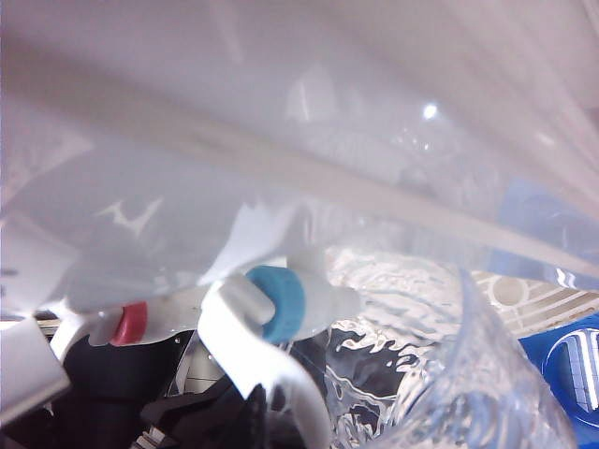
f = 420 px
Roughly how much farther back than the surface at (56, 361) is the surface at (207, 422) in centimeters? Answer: approx. 3.7 cm
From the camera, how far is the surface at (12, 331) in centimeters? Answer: approx. 11.6 cm
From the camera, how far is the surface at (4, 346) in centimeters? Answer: approx. 11.2 cm
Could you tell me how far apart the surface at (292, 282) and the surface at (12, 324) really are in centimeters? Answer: approx. 7.9 cm
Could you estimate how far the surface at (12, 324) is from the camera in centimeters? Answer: approx. 11.9 cm
